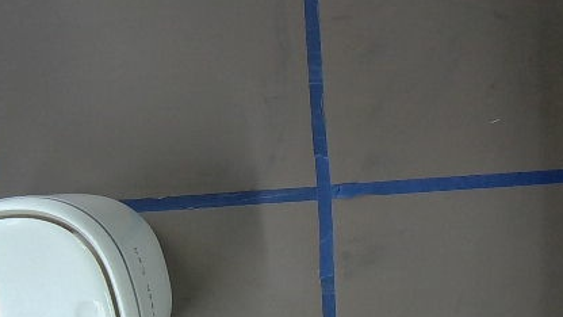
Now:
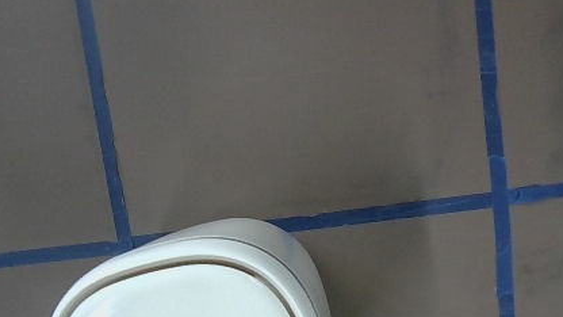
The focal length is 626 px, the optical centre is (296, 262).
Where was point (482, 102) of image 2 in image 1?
[309, 108]
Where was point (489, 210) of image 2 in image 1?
[314, 202]
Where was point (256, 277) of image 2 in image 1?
[72, 231]
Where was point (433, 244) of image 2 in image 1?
[266, 229]
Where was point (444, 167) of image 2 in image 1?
[276, 162]
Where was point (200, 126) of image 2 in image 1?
[63, 111]
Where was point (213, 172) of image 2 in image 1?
[72, 153]
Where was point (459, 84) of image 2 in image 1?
[290, 92]
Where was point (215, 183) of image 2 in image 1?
[74, 163]
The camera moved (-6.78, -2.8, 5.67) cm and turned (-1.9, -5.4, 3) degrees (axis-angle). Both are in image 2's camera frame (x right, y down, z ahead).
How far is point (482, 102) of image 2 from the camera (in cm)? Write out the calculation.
Match in image 1: (309, 108)
Lens distortion: small
With the camera's turn undone = (309, 108) rotated by (1.9, 5.4, -3) degrees = (360, 83)
Parallax in x = 360 - 482 = -122 px
Pixels from centre = 360 - 296 = 64 px
Depth = (focal length * move right - pixels from centre * move ahead) / parallax = (626 * (-6.78) - 64 * 5.67) / (-122) = (-4244.28 - 362.88) / (-122) = -4607.16 / (-122) = 37.8 cm
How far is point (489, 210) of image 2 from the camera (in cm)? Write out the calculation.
Match in image 1: (314, 202)
Lens distortion: small
With the camera's turn undone = (314, 202) rotated by (1.9, 5.4, -3) degrees = (370, 178)
Parallax in x = 370 - 489 = -119 px
Pixels from centre = 370 - 296 = 74 px
Depth = (focal length * move right - pixels from centre * move ahead) / parallax = (626 * (-6.78) - 74 * 5.67) / (-119) = (-4244.28 - 419.58) / (-119) = -4663.86 / (-119) = 39.2 cm
